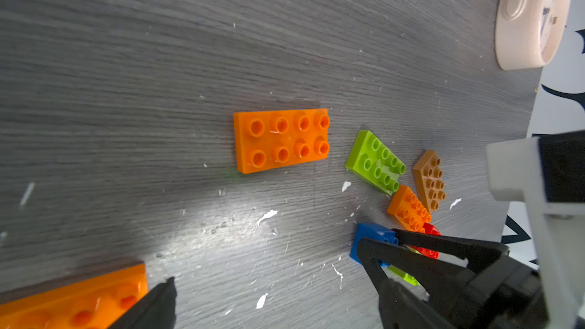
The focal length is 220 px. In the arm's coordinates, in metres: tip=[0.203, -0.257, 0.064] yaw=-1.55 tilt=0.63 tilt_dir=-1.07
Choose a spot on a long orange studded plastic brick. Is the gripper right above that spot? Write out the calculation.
Long orange studded plastic brick: at (38, 326)
Spot straight below the gripper: (229, 246)
Gap right in the picture: about -0.082 m
Gap up in the picture: about -0.004 m
Picture right, in the arm's axes = (cos(yaw), sin(yaw)) = (cos(-1.55), sin(-1.55)) = (0.021, -1.000)
Picture up, in the arm's axes = (-sin(yaw), cos(yaw)) = (1.000, 0.021)
Move = gap right * picture right + gap up * picture up = -0.082 * (0.021, -1.000) + (-0.004) * (1.000, 0.021) = (-0.006, 0.082) m
New position = tip + move = (0.203, -0.257) + (-0.006, 0.082) = (0.197, -0.175) m
Length of the move = sqrt((-0.006)^2 + 0.082^2) = 0.082 m
Lined up (within 0.02 m)? 0.082 >= 0.02, so no
